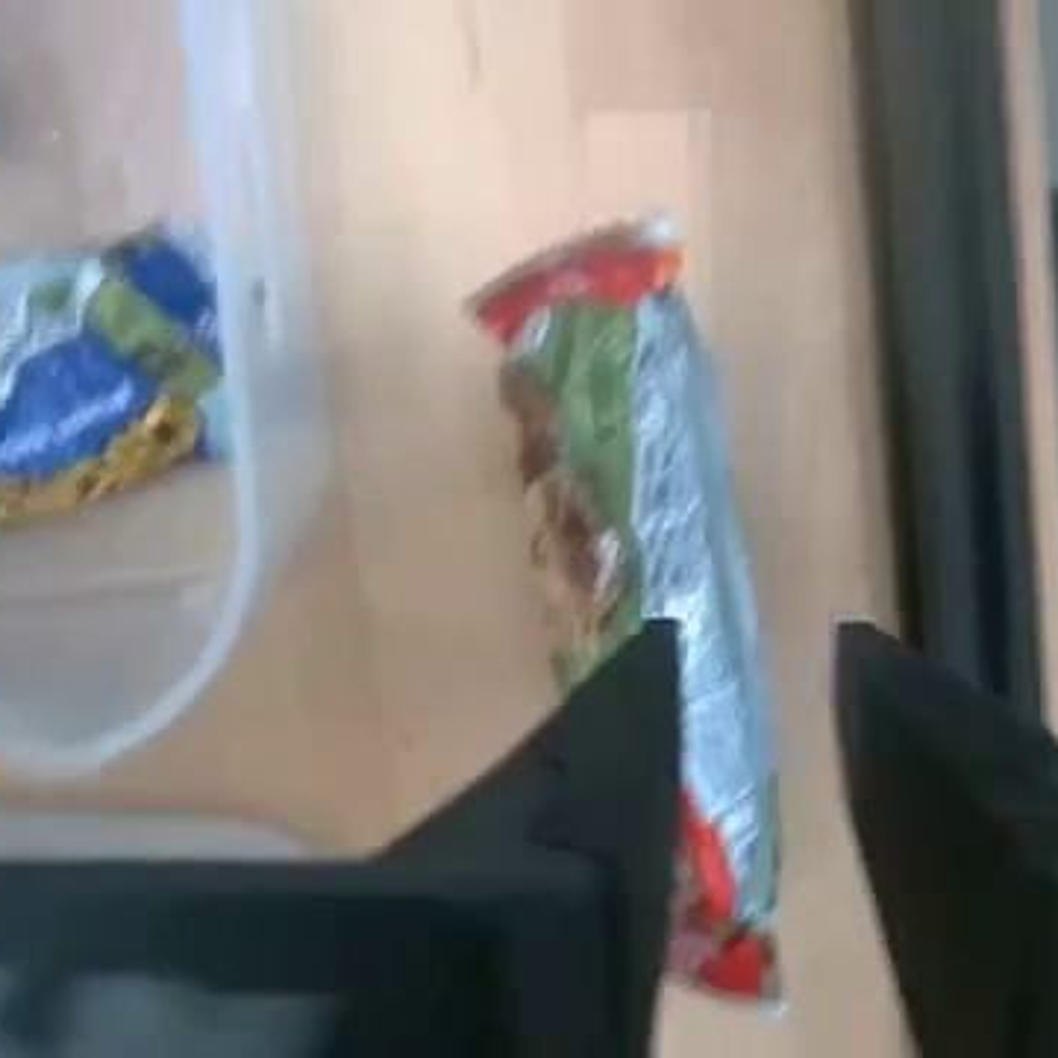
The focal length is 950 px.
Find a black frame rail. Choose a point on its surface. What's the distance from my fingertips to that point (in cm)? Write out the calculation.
Where the fingertips would meet: at (756, 685), depth: about 10.9 cm
Black frame rail: at (944, 351), depth: about 16.1 cm
Ahead = object depth - fingertip depth = 16.1 - 10.9 = 5.2 cm
Right of the fingertips: about 3.7 cm
Down from the fingertips: about -4.8 cm
Distance = sqrt(ahead^2 + right^2 + down^2) = sqrt(5.2^2 + 3.7^2 + (-4.8)^2) = 8.0 cm
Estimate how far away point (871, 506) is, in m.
0.172
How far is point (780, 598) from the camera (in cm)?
17.1
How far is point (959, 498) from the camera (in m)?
0.163
